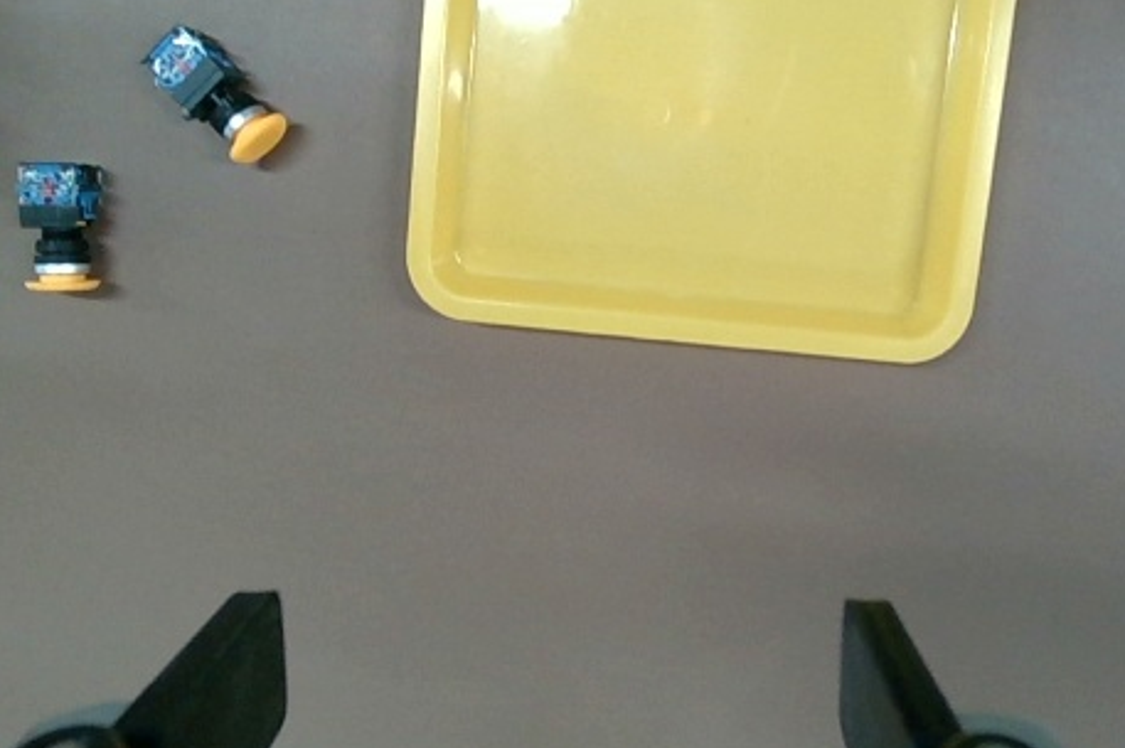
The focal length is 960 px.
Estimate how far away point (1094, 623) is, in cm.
61.0
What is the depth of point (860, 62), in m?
0.57
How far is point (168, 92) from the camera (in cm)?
54.3
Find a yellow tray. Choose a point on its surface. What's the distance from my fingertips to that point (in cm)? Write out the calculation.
Where the fingertips would meet: at (571, 621), depth ≈ 16.4 cm
Yellow tray: at (707, 124), depth ≈ 57.2 cm
Ahead = object depth − fingertip depth = 57.2 − 16.4 = 40.8 cm
Right of the fingertips ≈ 5.5 cm
Down from the fingertips ≈ -15.0 cm
Distance = √(ahead² + right² + down²) = √(40.8² + 5.5² + (-15.0)²) = 43.8 cm
